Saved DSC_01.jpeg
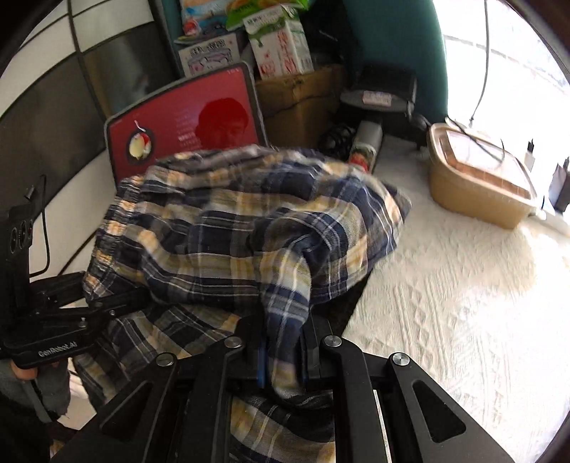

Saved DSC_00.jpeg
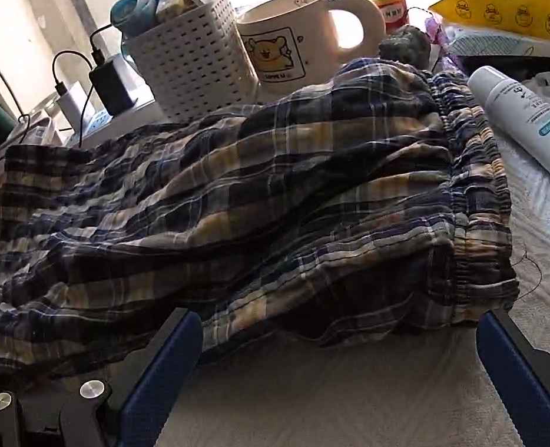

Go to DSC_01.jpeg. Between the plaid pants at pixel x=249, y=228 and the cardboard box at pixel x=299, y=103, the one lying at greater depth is the cardboard box.
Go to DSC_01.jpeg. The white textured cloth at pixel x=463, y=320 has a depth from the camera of 12.9 cm.
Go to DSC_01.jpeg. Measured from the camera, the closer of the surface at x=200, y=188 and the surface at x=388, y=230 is the surface at x=388, y=230.
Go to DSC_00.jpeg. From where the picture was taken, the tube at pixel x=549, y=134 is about 16.1 cm away.
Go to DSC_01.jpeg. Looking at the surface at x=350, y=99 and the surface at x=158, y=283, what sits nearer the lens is the surface at x=158, y=283.
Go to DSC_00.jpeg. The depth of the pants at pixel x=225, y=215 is 16.0 cm.
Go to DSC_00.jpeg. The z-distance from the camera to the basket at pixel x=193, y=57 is 30.3 cm.
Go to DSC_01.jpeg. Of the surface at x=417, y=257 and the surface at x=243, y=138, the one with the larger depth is the surface at x=243, y=138.
